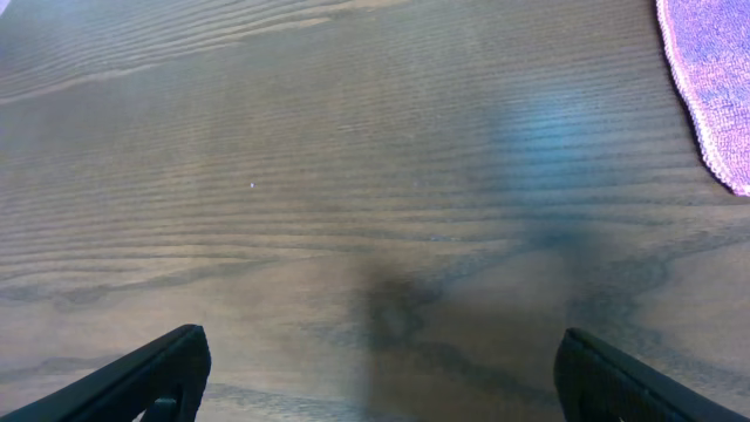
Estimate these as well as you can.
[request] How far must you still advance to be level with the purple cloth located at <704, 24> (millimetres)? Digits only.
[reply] 138
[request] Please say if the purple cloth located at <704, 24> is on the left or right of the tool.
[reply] right
